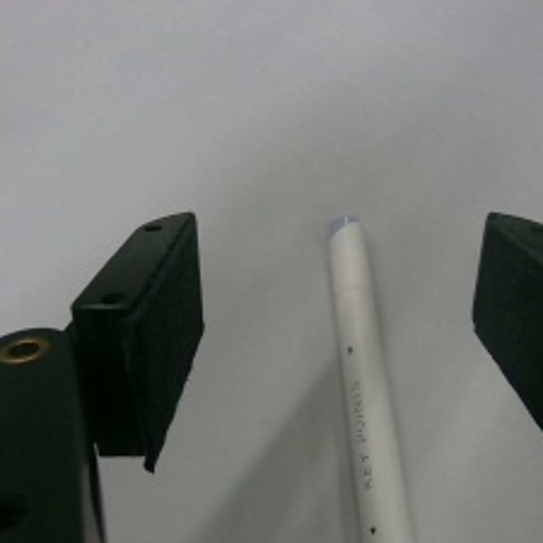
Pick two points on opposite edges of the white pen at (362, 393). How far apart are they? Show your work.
True span ≈ 1.2 cm
Endpoints: (346, 396), (389, 389)
Span in the image = sqrt((389 - 346)^2 + (396 - 389)^2) = 44 px
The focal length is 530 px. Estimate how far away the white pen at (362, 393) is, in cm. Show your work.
Depth = focal length * true span / span in the image = 530 * 1.2 / 44 = 14.5 cm
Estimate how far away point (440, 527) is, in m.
0.14
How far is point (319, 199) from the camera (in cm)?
18.7
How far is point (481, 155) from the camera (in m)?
0.21
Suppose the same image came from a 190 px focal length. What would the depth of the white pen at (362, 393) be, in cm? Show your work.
Depth = focal length * true span / span in the image = 190 * 1.2 / 44 = 5.2 cm
